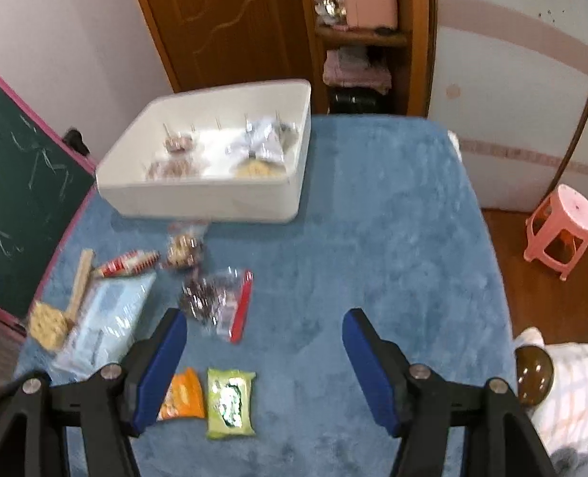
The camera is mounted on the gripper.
Operator: Is it the red-and-white stick packet at pixel x=127, y=264 or the flat orange sachet at pixel x=181, y=397 that's farther from the camera? Tell me briefly.
Robot: the red-and-white stick packet
Operator: How far does the camera sit from the pillow-shaped green sachet at pixel x=230, y=404 (centimeters)? Tell me briefly.
Robot: Looks like 23.6 centimetres.
Operator: How far from the camera would you say the white bin at pixel x=211, y=199 is (centimeters)? Tell me briefly.
Robot: 34.7 centimetres, roughly.
Operator: Find the distance between the blue cloth at pixel x=383, y=251 and the camera. Use centimeters. Tell me briefly.
Robot: The depth is 33.4 centimetres.
Operator: camera to the knobbly yellow cracker slab at pixel x=47, y=324 longer than camera to point x=35, y=233?
Robot: No.
Operator: So how far away from us is point x=304, y=123 in this picture (centimeters)? Tell me briefly.
Robot: It's about 36.5 centimetres away.
Operator: I need the depth offset of point x=326, y=83 relative to the large pale-blue crinkly packet at pixel x=106, y=323, please. Use centimeters. Tell me briefly.
Robot: Roughly 81.7 centimetres.
